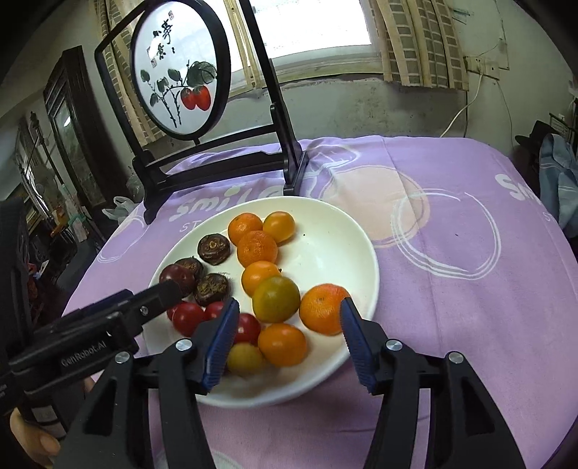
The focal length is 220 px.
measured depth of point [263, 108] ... 0.850 m
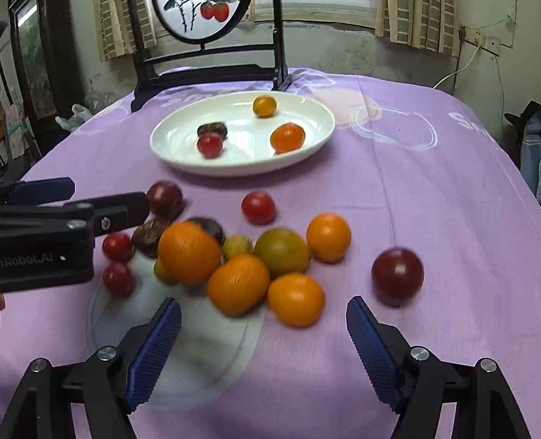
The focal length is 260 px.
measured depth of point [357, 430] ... 0.117 m
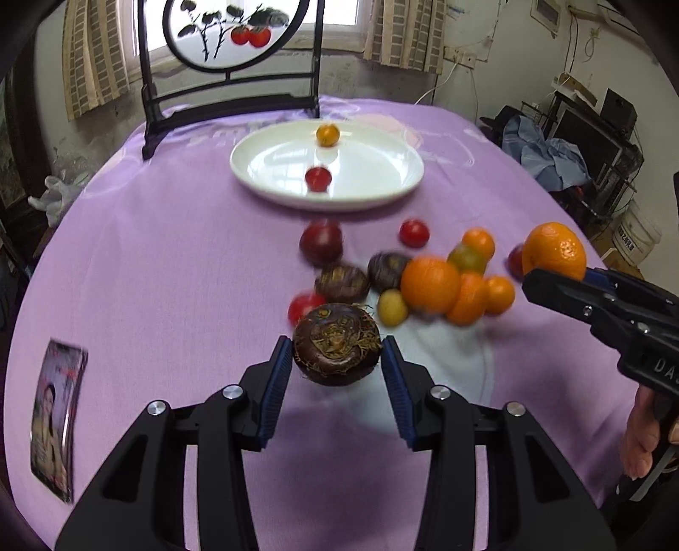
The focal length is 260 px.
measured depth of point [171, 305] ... 0.195 m
